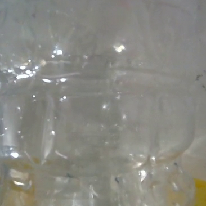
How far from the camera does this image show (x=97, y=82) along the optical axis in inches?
3.97

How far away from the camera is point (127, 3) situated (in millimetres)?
105

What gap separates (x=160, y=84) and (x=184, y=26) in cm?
3.0

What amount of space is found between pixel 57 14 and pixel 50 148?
0.064 meters

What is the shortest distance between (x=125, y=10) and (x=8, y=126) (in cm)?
7.8

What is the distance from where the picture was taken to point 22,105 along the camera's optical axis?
0.339ft

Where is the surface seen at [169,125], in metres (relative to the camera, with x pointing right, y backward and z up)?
(0.030, -0.100, -0.010)

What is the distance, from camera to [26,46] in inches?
4.22

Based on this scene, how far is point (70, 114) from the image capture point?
0.326 feet

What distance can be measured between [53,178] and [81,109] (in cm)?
3.1

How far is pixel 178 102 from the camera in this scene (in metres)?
0.101

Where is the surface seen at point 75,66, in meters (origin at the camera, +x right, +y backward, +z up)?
(-0.013, -0.103, 0.017)

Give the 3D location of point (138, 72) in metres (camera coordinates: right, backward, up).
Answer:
(0.016, -0.101, 0.014)

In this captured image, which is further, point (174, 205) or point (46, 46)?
point (46, 46)

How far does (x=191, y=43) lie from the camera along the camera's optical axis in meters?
0.102

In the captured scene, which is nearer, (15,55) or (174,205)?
(174,205)

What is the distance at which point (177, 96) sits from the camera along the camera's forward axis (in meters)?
0.101

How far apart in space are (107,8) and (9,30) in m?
0.050

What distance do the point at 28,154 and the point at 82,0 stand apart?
0.251 ft

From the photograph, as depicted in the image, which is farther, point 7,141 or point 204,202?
point 7,141

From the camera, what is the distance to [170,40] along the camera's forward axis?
10.3 cm
